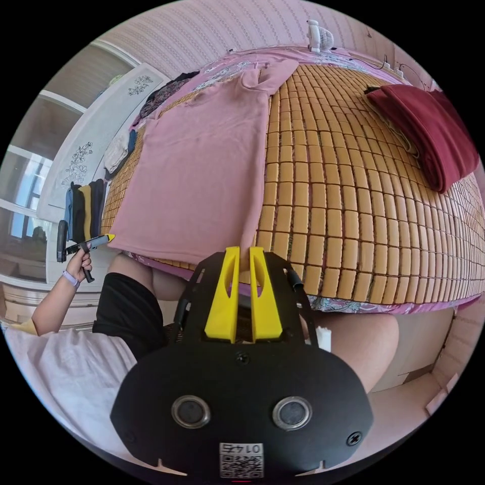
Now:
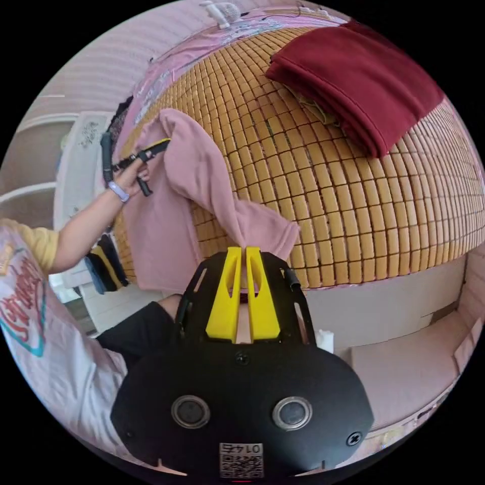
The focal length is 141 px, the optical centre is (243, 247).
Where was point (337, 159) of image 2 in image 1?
[415, 180]
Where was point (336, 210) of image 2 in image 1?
[415, 222]
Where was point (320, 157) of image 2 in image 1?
[404, 173]
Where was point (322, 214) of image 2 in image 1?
[405, 220]
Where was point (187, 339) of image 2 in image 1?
on the gripper
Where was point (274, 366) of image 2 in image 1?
on the gripper
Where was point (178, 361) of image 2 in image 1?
on the gripper
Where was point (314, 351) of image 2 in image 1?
on the gripper
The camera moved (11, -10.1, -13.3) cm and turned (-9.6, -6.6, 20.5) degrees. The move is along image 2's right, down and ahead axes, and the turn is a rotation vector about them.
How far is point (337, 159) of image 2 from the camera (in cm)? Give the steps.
Same point in image 1: (415, 180)
Lens distortion: too large to triangulate
Depth by eye ≈ 18.8 cm
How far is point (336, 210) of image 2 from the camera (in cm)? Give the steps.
Same point in image 1: (415, 222)
Lens distortion: too large to triangulate
Depth by eye ≈ 20.9 cm
